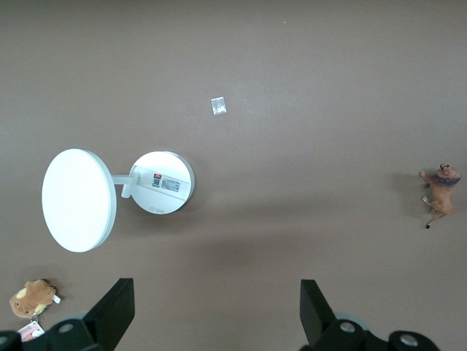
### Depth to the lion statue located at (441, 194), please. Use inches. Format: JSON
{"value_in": 19.5}

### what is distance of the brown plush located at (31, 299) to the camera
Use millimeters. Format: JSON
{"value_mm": 564}

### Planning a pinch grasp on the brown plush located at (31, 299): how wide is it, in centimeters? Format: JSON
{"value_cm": 5.8}

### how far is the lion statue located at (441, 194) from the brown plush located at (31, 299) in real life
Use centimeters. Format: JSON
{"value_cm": 80.7}

